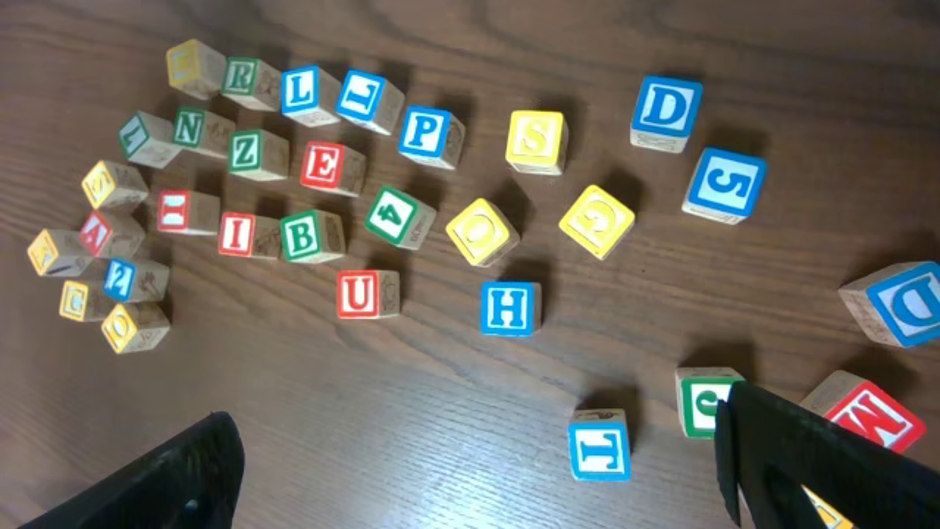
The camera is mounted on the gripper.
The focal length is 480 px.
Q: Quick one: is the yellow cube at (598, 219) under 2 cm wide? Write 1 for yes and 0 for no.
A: 0
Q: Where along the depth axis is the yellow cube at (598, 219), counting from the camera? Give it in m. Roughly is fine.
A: I'd estimate 0.26 m.
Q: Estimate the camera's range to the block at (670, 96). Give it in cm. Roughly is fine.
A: It's about 25 cm away.
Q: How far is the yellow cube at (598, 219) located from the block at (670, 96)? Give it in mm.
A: Best guess: 74 mm.
